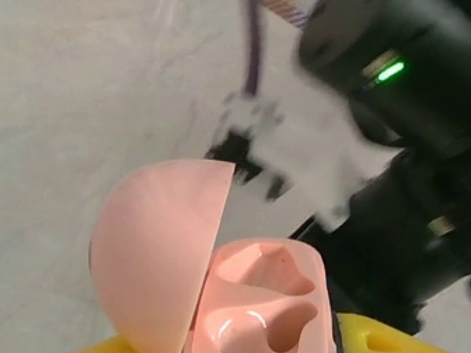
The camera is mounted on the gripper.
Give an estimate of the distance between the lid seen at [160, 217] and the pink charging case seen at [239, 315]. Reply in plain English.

Around 1.9 centimeters, point to point.

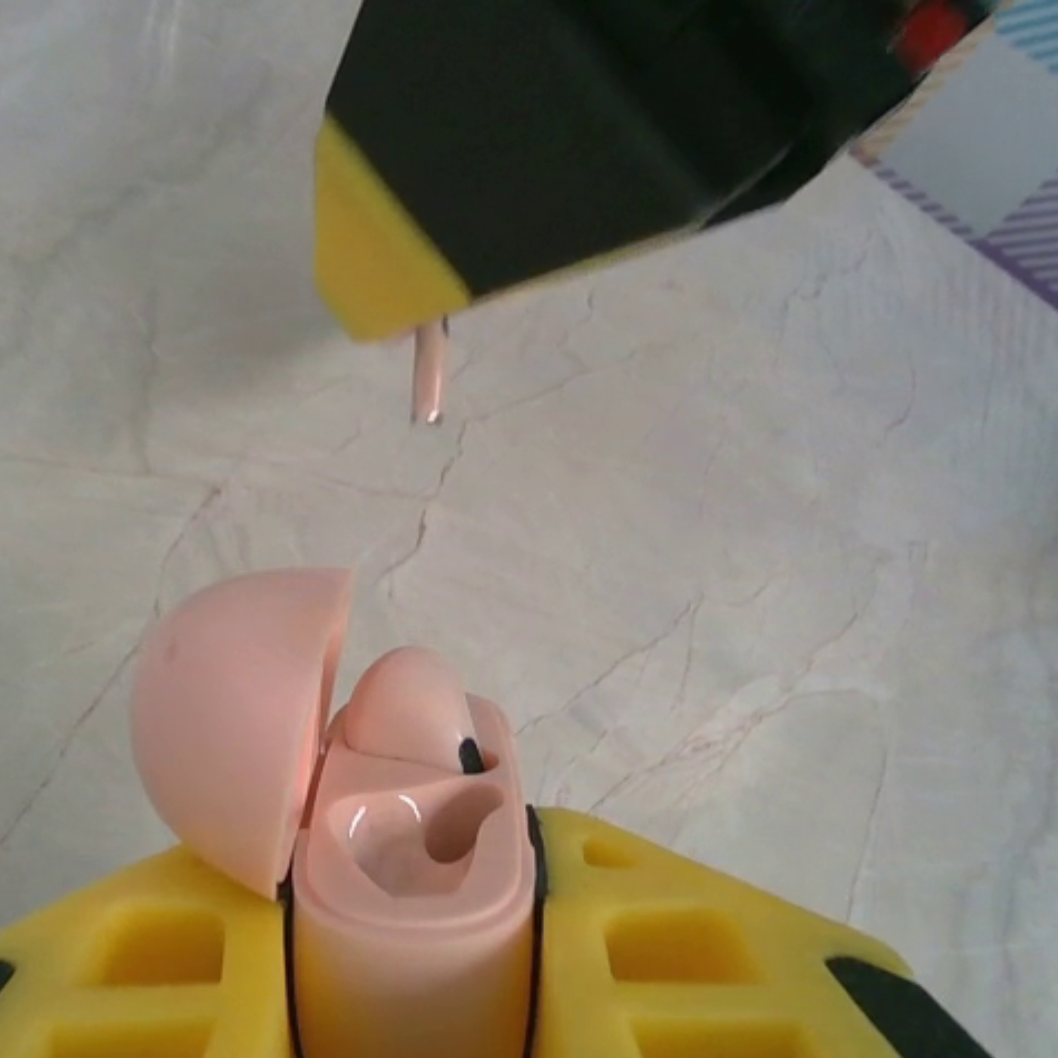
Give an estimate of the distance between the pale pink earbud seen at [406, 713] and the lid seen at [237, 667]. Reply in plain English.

Around 2.1 centimeters, point to point.

